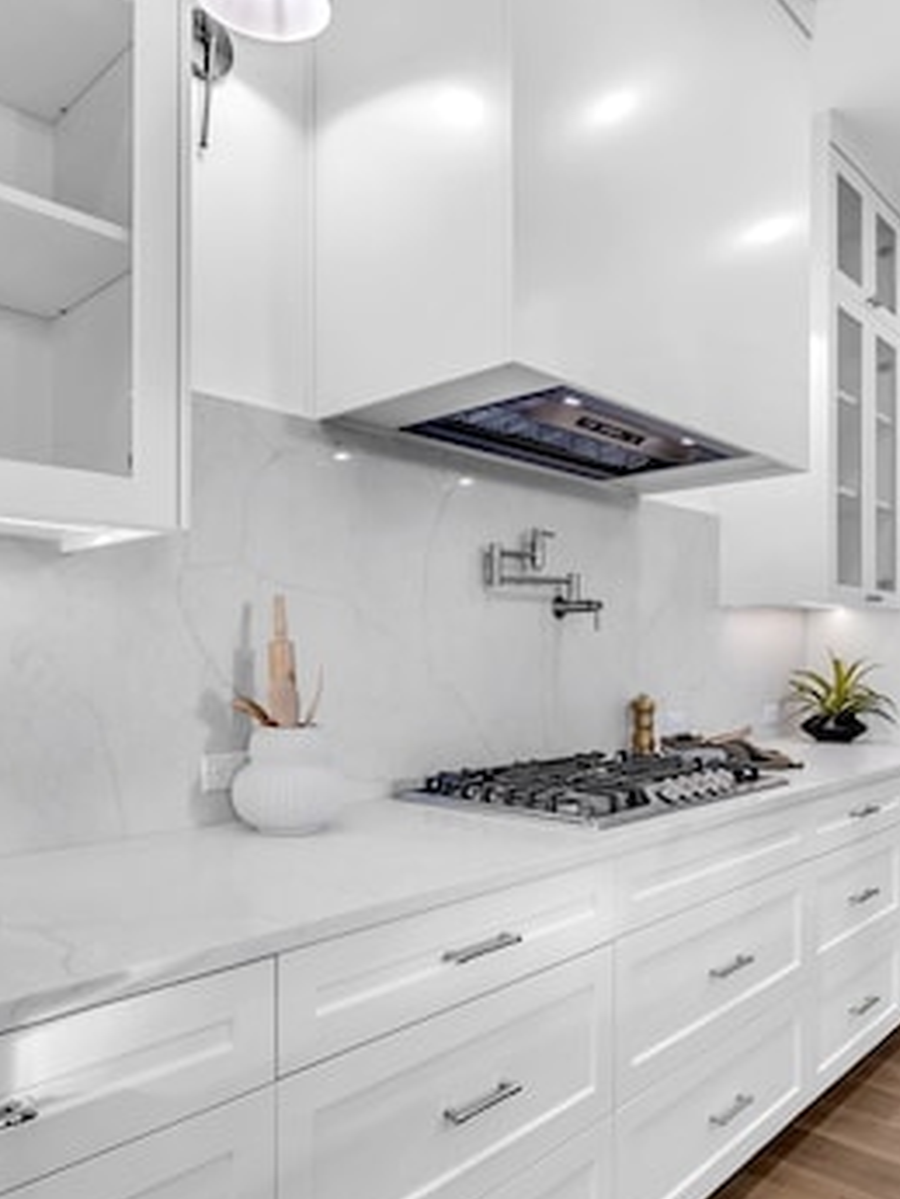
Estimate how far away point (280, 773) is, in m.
1.639
